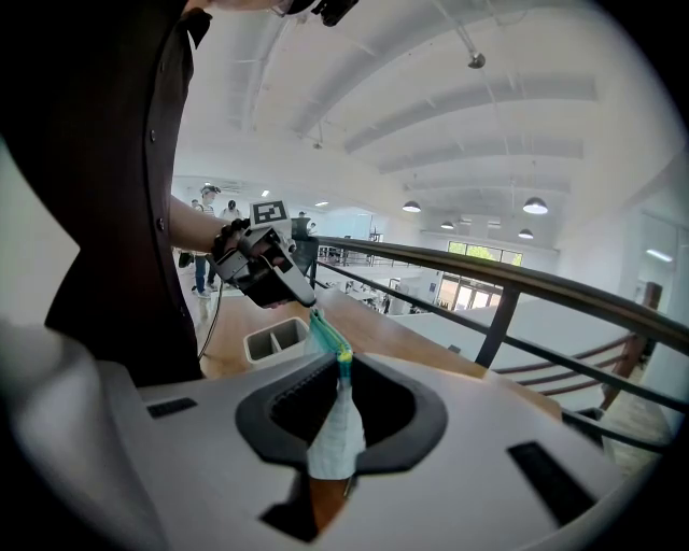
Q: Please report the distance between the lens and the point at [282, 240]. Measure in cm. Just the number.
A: 24.6
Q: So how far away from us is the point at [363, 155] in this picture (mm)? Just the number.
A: 4214
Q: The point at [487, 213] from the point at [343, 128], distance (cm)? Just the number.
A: 522.7
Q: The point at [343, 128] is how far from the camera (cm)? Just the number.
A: 312.7
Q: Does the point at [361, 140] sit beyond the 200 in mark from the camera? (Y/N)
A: N
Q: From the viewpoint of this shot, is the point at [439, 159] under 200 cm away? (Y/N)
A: N
